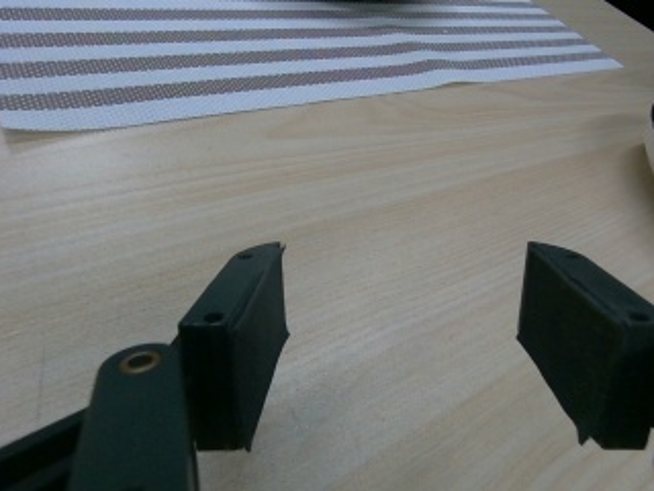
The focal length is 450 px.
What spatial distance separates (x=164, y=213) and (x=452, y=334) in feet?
0.36

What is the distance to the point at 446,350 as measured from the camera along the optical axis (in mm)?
148

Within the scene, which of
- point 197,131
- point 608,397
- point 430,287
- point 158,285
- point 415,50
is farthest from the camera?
point 415,50

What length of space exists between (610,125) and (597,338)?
0.927ft

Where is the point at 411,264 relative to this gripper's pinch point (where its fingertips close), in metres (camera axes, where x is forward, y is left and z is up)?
(0.057, -0.012, 0.000)

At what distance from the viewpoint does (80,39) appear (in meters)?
0.21

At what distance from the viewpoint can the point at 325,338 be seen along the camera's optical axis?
0.14 metres

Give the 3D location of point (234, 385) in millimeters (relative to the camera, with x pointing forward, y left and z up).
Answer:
(72, 15, -22)

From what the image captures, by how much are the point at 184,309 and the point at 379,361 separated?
62mm

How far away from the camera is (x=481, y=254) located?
0.594ft

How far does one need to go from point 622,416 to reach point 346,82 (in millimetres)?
213

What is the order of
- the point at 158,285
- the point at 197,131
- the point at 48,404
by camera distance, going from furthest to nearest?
the point at 197,131, the point at 158,285, the point at 48,404

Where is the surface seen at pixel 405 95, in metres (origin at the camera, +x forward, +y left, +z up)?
(0.250, -0.045, 0.086)

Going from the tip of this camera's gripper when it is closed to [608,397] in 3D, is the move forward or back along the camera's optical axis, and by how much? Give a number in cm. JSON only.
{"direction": "back", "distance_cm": 4.6}

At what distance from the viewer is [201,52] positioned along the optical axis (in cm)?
22.9

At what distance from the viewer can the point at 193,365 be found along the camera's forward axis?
0.07 meters

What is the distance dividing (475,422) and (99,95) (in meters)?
0.19

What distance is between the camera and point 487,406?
137 mm

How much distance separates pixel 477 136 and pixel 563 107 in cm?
9.8

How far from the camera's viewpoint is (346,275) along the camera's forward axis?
6.29 inches

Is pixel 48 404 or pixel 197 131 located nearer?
pixel 48 404

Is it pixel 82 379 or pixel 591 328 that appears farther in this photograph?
pixel 82 379

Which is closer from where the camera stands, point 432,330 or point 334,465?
point 334,465

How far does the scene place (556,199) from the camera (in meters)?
0.22

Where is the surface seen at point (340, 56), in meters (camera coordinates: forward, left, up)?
(0.259, -0.008, 0.111)

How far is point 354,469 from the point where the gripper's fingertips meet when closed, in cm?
5.5

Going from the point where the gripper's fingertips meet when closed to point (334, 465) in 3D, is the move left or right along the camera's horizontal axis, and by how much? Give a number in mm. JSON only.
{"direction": "left", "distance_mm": 19}
